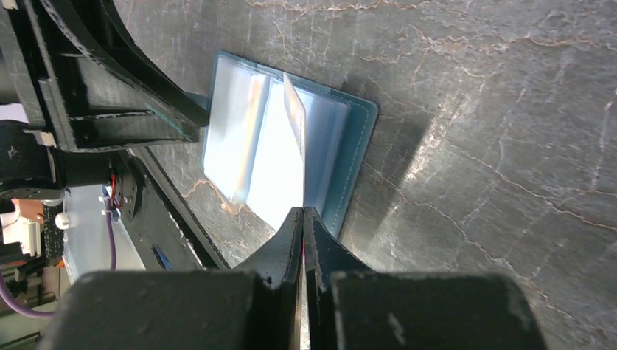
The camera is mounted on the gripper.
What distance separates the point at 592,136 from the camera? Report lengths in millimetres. About 111 millimetres.
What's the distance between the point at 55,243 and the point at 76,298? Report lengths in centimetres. About 100.1 centimetres.
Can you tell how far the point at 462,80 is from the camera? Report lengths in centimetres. About 13.8 centimetres.
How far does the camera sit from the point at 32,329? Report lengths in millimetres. About 5203 millimetres.
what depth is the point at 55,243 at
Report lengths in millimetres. About 800 millimetres.
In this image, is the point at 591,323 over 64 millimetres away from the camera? Yes.
